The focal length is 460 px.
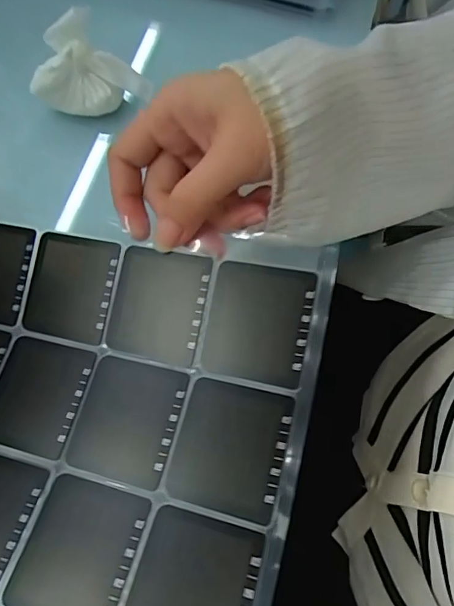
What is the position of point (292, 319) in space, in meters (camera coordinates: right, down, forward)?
(0.031, 0.008, 0.218)

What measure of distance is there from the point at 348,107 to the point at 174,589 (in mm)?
225

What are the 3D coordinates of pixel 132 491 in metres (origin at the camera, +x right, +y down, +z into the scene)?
(-0.043, 0.086, 0.211)

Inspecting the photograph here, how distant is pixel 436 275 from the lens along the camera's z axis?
308mm

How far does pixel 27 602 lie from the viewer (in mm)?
194

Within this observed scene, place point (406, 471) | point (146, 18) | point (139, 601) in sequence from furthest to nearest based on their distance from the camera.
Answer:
1. point (146, 18)
2. point (406, 471)
3. point (139, 601)

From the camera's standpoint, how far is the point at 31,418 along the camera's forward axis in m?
0.236

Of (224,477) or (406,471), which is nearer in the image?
(224,477)

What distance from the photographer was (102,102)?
321 mm

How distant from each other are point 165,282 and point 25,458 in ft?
0.361

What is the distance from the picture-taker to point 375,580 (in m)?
0.337

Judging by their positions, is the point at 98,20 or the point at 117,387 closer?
the point at 117,387

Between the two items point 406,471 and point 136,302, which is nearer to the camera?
point 136,302

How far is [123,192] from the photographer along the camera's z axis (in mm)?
237

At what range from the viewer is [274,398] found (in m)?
0.215

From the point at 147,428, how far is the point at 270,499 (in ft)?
0.218

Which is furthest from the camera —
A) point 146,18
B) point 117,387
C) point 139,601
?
point 146,18

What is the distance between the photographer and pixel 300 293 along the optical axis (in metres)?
0.219

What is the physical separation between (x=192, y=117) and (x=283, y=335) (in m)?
0.111

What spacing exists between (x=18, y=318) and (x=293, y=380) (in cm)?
15.4

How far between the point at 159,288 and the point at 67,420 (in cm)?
8.1

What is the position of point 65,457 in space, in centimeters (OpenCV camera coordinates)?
(-7.8, 7.5, 22.4)

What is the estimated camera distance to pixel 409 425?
34.5 centimetres
